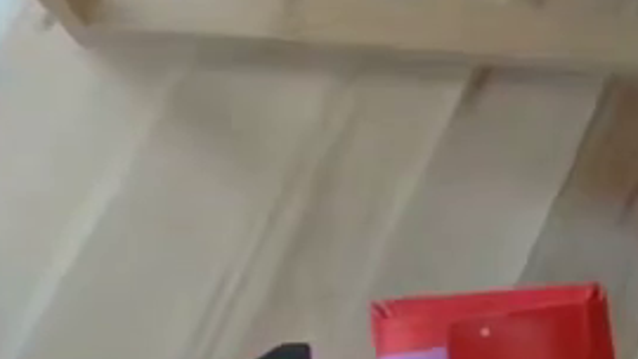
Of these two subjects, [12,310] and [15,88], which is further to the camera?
[15,88]

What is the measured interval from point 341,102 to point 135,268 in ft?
0.284

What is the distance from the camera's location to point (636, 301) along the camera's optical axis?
0.231 meters

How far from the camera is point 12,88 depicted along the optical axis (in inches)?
11.18

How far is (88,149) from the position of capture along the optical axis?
0.895 feet

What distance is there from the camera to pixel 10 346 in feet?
0.834

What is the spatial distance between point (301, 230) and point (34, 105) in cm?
10.3

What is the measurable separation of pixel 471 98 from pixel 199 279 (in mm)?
109

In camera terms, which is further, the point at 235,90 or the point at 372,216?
the point at 235,90

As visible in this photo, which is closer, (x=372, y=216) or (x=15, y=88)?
(x=372, y=216)

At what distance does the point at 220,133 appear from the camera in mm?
269

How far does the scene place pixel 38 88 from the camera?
0.283 meters

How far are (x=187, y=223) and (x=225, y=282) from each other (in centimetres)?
2.4

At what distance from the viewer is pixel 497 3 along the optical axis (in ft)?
0.890

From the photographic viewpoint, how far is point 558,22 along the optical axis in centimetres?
26.4

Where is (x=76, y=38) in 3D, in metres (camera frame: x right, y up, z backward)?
(-0.082, 0.048, -0.286)

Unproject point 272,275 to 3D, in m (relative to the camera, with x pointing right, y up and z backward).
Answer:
(-0.014, -0.031, -0.250)

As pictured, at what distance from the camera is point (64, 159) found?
273mm

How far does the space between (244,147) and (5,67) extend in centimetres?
8.9

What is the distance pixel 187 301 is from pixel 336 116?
0.256ft

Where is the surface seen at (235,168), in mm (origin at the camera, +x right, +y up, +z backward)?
(-27, 3, -264)
